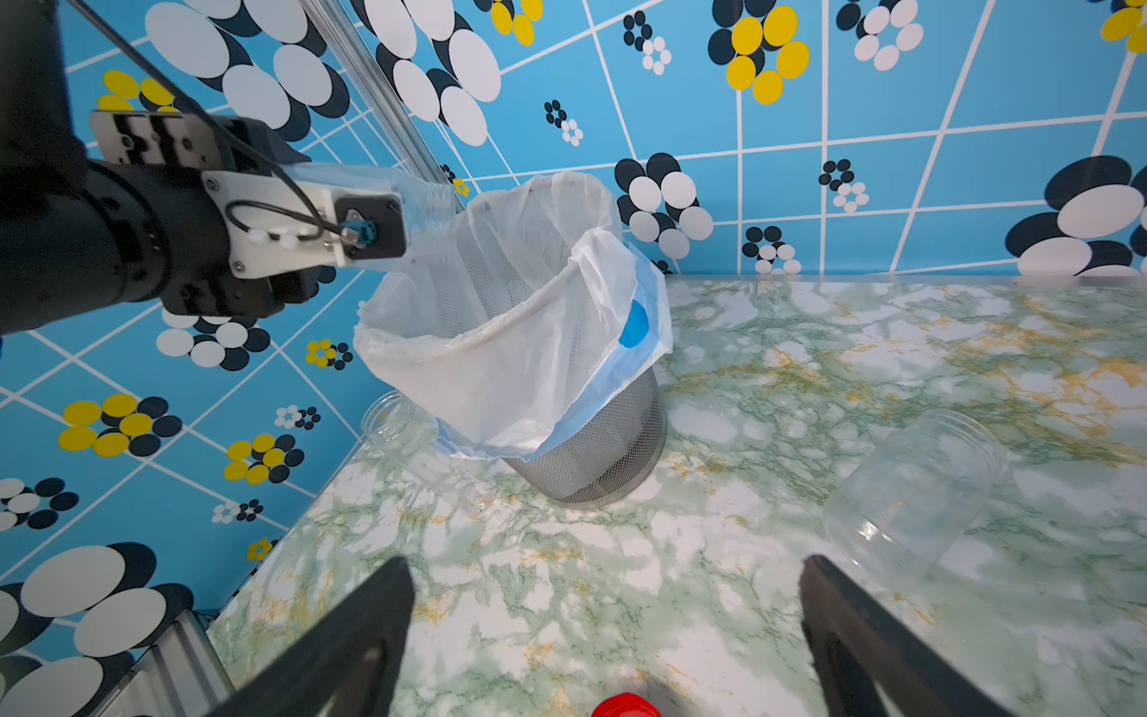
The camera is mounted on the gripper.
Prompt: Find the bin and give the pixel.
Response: <596, 460>

